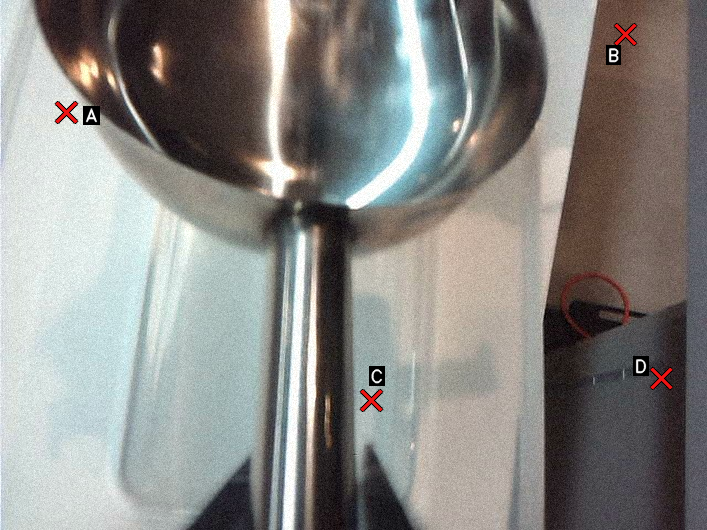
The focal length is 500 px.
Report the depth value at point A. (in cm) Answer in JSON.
{"result_cm": 23.6}
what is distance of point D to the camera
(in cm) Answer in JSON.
{"result_cm": 44.4}
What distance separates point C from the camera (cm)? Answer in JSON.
{"result_cm": 22.2}
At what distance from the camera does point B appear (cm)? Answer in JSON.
{"result_cm": 115.7}
